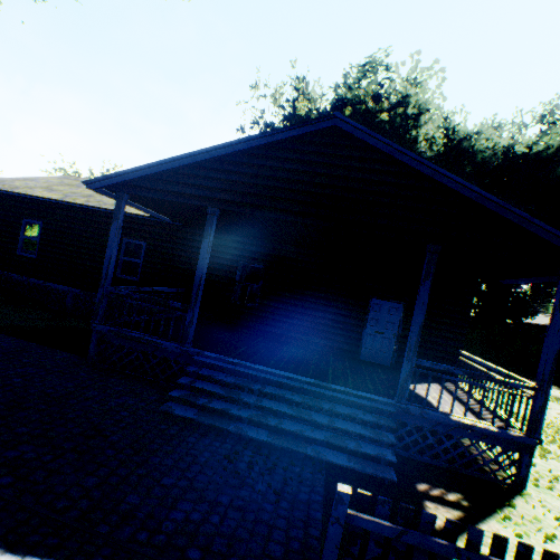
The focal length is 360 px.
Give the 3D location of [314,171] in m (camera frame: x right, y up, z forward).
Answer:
(0.76, 2.44, 8.14)

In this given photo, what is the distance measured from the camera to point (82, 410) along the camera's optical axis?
636 cm

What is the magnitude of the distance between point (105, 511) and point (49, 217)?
14.4 metres

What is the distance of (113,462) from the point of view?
504 cm

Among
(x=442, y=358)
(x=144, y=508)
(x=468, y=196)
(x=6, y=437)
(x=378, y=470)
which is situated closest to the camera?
(x=144, y=508)

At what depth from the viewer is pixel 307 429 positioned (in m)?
6.95

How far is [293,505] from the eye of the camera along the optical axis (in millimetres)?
5045

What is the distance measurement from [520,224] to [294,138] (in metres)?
4.82

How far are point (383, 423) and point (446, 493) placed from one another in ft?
4.85

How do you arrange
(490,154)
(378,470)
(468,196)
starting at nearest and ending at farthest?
(378,470) < (468,196) < (490,154)

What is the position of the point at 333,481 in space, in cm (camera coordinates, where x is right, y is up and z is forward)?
(88, -335, 599)

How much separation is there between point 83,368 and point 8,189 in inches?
394

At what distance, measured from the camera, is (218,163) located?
849cm

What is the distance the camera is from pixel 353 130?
7.53 m

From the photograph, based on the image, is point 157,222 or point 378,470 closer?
point 378,470

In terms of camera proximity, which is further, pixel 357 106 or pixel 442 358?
pixel 357 106

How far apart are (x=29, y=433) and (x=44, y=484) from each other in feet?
4.56

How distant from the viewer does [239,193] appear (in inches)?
330

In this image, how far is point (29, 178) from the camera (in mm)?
17450

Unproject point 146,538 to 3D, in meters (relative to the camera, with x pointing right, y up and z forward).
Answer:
(-1.47, -2.85, 3.82)

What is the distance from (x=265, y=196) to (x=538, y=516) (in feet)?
25.6

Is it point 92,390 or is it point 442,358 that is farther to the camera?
point 442,358

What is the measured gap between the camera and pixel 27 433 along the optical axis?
5.25 m
